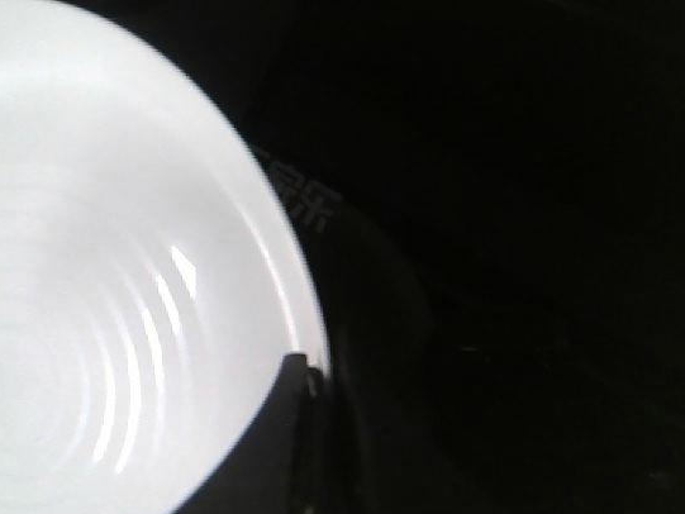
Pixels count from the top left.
Who's farther from the camera here, point (165, 163) or point (205, 90)? It would be point (205, 90).
Who's farther from the camera here, point (448, 417) or point (255, 261)? It would be point (448, 417).
What's the depth of point (123, 66) in this frame (millimeters)? The camera is 136 millimetres from point (123, 66).
In three-dimensional space, how far apart are point (205, 90) and point (263, 253) (millimeters)? 116 millimetres
Can you estimate how far point (123, 66) is from point (62, 426) (millimeters)? Best guess: 81 millimetres.
What's the depth of point (263, 253) in this frame (millimeters)? Roughly 129 millimetres from the viewpoint.
Find the distance between point (62, 426) and the camera. (in millimeters) Approximately 140 millimetres.
